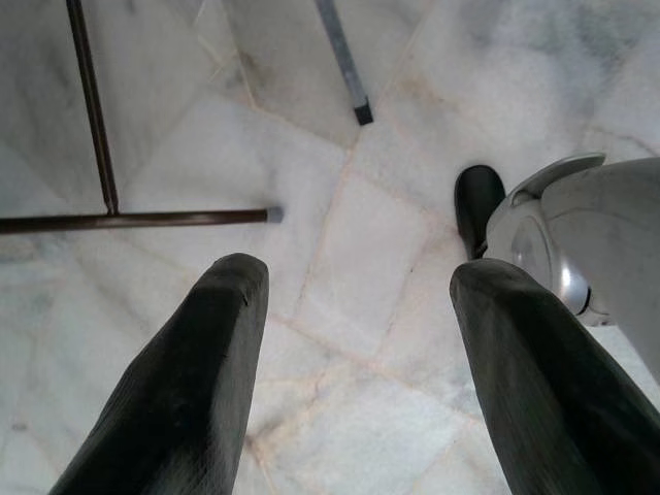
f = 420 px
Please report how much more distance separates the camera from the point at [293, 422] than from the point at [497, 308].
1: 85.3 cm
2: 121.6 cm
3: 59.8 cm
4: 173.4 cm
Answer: 3
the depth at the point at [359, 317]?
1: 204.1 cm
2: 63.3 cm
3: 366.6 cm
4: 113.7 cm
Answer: 2
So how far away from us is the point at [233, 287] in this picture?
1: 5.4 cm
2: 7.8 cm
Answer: 2
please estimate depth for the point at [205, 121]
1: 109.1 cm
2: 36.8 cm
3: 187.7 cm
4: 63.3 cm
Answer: 4
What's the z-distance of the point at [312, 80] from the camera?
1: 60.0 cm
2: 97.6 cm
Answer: 1
